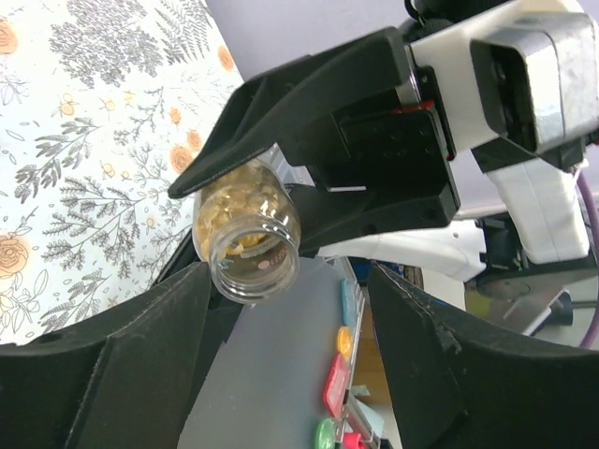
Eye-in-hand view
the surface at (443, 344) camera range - 7.5 centimetres
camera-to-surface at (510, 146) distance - 24.2 centimetres
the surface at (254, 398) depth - 51.1 centimetres
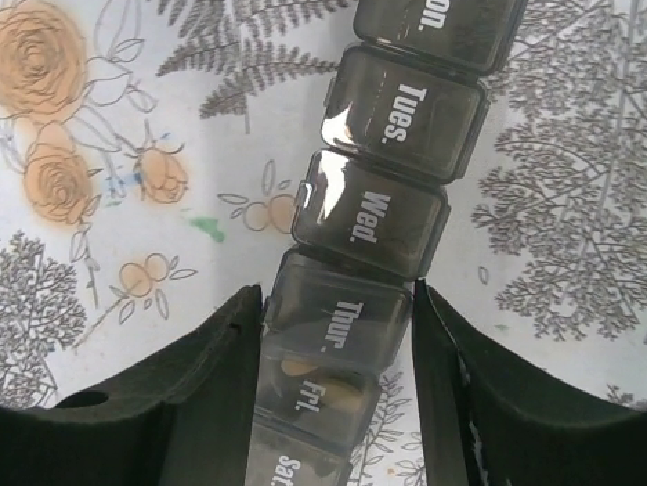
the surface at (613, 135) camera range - 14.9 centimetres
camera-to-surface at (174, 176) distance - 18.0 centimetres
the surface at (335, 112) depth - 14.1 centimetres
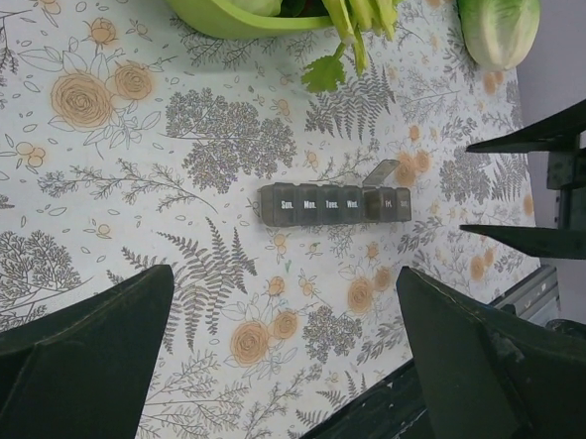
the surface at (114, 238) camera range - 28.3 centimetres
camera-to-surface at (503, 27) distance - 53.8 centimetres
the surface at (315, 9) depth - 32.3 centimetres
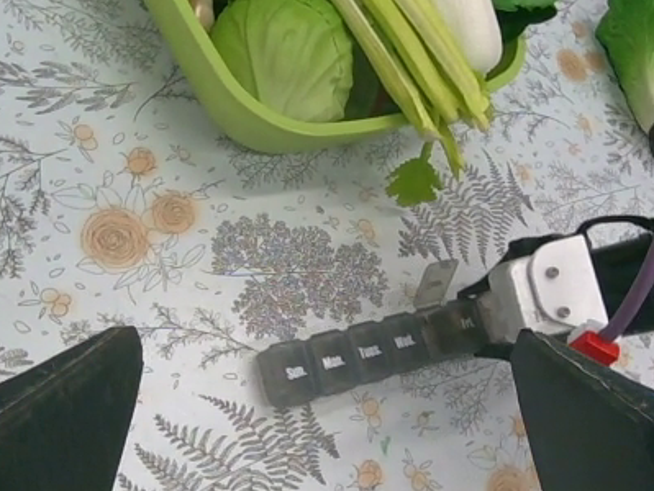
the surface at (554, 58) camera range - 64.7 centimetres
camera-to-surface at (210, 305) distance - 40.4 centimetres
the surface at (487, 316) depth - 45.9 centimetres
